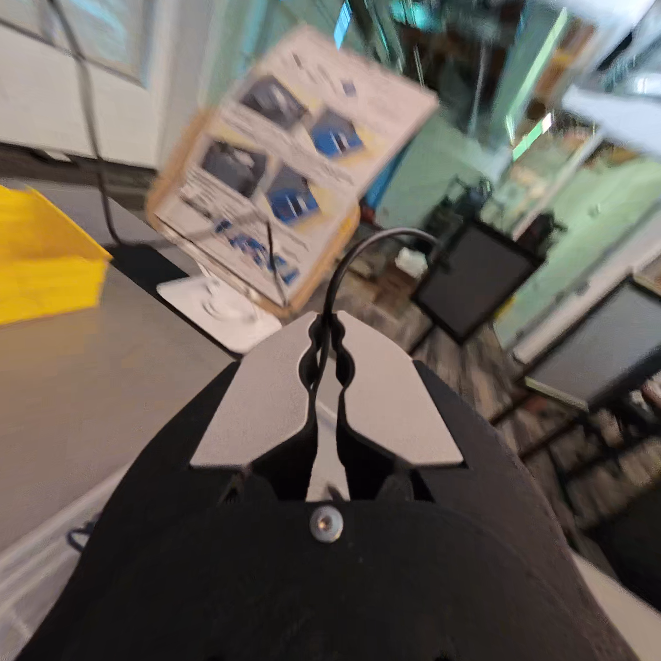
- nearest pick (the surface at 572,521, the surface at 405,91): The surface at 405,91
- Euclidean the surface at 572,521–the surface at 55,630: 249.7 cm
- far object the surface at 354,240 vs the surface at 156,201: The surface at 354,240
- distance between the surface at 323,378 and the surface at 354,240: 473.1 cm
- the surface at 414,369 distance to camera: 9.3 cm
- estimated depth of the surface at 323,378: 58.1 cm
